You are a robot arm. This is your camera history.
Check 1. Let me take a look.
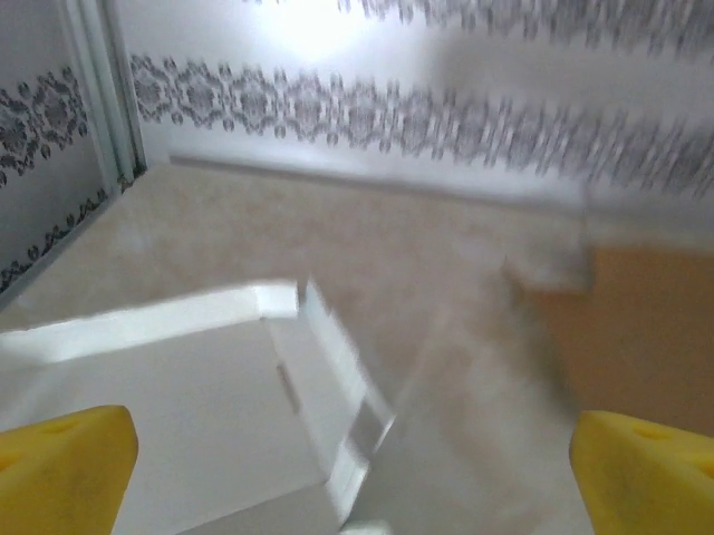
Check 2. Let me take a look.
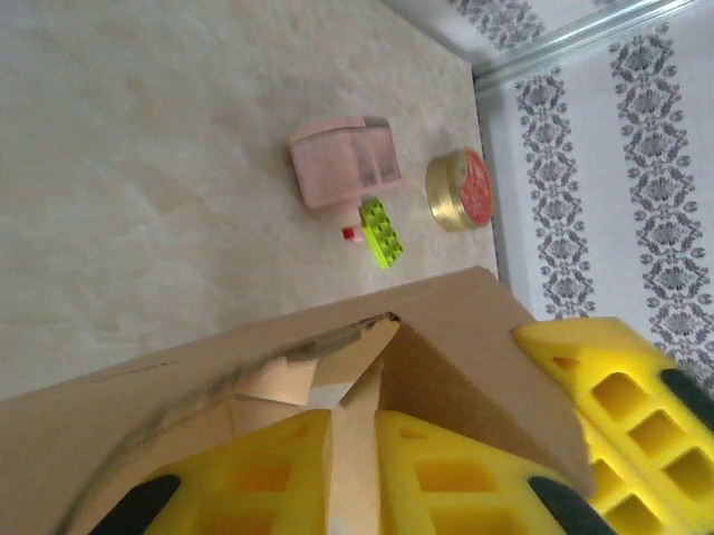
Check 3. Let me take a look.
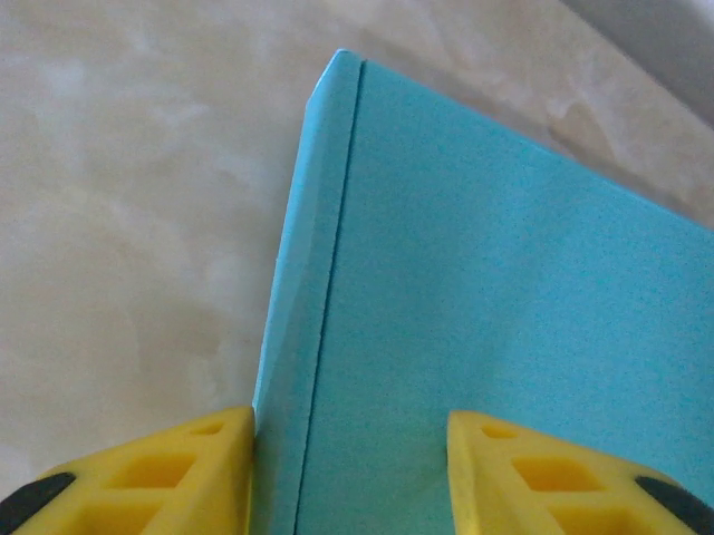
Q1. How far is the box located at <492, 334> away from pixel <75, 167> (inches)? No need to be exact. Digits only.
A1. 4

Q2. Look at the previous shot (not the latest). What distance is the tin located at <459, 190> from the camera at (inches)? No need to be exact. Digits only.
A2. 19

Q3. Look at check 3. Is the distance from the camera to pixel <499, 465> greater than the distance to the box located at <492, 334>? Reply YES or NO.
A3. NO.

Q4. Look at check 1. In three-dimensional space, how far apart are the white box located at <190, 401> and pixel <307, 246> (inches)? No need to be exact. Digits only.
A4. 7

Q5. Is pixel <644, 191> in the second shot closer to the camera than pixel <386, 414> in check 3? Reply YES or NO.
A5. NO.

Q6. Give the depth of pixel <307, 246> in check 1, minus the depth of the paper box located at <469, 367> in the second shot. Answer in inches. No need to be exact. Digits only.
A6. 12

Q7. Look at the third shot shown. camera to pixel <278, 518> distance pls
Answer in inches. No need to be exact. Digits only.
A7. 3

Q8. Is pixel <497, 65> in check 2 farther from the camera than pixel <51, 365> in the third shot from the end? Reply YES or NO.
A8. YES.

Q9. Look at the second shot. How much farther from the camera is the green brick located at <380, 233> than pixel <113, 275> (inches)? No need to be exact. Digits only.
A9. 7

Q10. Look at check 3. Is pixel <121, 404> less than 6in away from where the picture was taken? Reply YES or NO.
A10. YES.

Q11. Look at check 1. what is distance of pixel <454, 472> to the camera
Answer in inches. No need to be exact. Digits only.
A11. 10

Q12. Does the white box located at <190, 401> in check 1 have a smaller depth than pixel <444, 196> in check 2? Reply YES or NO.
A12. YES.

